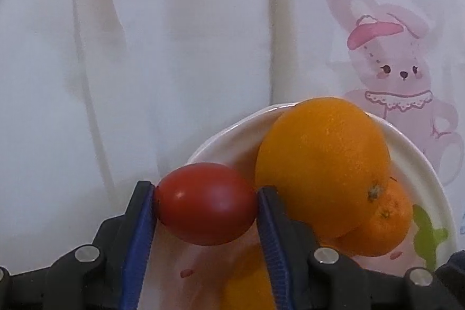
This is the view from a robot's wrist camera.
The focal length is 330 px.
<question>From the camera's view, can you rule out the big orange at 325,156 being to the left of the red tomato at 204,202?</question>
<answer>Yes</answer>
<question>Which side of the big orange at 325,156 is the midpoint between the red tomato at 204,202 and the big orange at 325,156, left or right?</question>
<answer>Left</answer>
